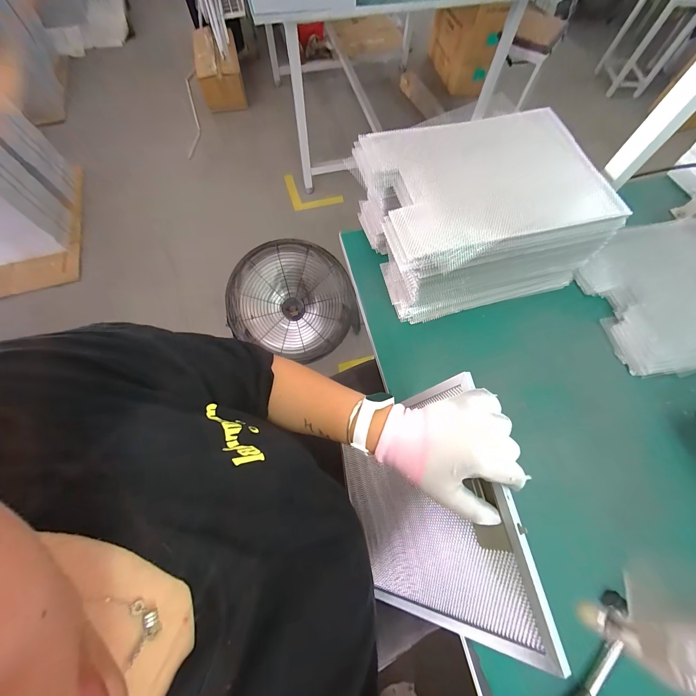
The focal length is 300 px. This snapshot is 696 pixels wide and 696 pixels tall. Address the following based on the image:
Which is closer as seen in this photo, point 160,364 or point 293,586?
point 293,586

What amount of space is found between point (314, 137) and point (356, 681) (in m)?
1.858

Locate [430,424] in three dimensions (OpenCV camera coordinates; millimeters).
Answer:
(86, 79, 314)

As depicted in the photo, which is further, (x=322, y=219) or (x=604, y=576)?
(x=322, y=219)

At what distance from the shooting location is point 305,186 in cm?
164.8

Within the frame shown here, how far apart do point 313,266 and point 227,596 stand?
0.951m

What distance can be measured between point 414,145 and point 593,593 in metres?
0.700

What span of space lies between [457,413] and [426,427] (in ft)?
0.113

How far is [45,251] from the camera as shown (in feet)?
4.812

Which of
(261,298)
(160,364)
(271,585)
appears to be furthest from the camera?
(261,298)

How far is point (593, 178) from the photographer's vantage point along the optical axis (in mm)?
454

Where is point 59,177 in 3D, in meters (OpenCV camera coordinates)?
(-1.486, -0.880, 1.555)

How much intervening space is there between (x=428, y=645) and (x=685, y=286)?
117.8cm

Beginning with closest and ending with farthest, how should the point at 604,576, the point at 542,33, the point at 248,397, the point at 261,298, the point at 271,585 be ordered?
the point at 271,585 → the point at 248,397 → the point at 604,576 → the point at 261,298 → the point at 542,33

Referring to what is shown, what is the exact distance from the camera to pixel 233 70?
5.746ft

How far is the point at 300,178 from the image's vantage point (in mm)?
1627

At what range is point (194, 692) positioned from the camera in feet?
0.525

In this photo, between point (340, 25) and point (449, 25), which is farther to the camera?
point (340, 25)

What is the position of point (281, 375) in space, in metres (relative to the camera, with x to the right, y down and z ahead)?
(-0.084, 0.036, 0.383)

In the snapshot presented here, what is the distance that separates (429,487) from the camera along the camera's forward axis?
0.971ft

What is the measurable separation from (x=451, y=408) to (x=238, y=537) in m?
0.224

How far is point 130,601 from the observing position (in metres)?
0.168

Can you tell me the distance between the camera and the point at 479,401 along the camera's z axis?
30.8 centimetres
